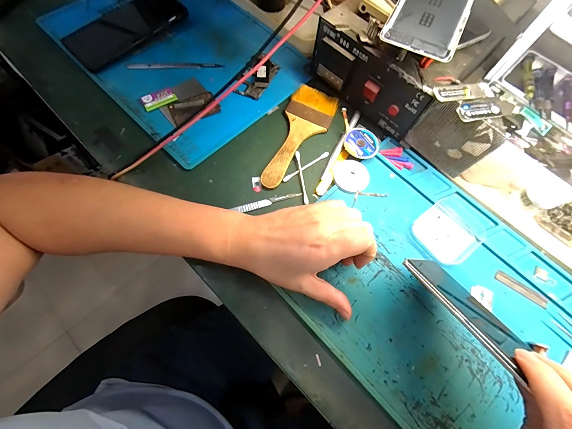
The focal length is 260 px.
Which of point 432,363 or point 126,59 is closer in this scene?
point 432,363

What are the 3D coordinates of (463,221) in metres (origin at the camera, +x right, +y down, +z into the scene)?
(0.208, 0.008, 0.309)

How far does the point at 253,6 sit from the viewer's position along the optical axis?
1.353 feet

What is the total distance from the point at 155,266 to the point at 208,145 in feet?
2.66

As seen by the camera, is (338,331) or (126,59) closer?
(338,331)

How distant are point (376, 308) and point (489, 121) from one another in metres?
0.22

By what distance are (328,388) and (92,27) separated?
0.56 m

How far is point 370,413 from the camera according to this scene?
0.24 m

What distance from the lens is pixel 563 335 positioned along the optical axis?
0.892ft

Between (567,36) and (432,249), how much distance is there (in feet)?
1.05

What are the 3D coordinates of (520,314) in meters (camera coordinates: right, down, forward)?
(0.248, 0.106, 0.279)

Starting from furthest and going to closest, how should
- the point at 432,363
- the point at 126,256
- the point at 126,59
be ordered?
the point at 126,256, the point at 126,59, the point at 432,363

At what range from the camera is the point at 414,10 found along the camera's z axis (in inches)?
10.84

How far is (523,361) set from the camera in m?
0.18

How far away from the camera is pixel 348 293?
10.87 inches

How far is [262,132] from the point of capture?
34.9 centimetres

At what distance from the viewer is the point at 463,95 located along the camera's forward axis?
26.8 cm

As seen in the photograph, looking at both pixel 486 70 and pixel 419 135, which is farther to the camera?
pixel 486 70

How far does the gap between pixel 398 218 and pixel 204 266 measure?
0.745 ft

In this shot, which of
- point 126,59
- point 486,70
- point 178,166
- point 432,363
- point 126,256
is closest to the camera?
point 432,363

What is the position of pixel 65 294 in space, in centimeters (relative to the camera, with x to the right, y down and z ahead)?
(-73.7, 26.8, 88.0)

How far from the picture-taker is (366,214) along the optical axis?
31.2cm

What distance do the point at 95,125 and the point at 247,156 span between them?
0.21 m
